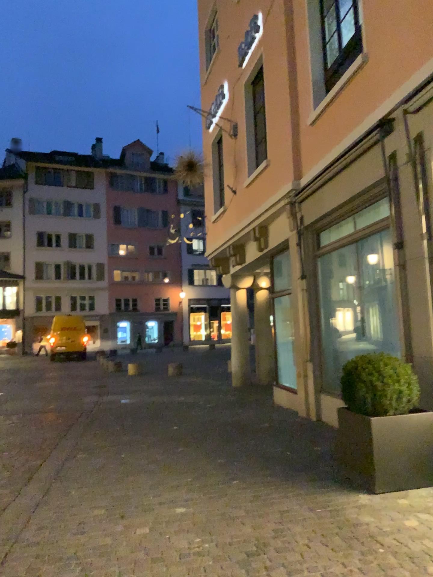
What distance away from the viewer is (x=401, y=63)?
444 cm

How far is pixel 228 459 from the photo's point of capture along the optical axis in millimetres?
4930

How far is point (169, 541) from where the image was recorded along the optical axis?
3.06m

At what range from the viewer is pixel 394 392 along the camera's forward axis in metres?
3.94

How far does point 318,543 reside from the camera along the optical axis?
9.58 feet

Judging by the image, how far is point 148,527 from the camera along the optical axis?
3.31 m

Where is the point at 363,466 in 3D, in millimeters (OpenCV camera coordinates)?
(1189, 1486, 3875)

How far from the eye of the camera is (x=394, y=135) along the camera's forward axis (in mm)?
4559

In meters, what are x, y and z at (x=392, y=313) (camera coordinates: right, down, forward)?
(1.76, 0.31, 4.78)

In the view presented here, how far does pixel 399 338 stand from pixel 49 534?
136 inches

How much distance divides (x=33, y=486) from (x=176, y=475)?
128 cm

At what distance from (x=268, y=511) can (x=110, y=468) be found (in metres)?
1.99

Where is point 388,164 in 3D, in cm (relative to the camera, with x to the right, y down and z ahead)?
(168, -115, 469)

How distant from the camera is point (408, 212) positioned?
14.9ft

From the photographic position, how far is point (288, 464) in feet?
15.2

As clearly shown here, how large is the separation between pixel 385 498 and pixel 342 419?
30.0 inches
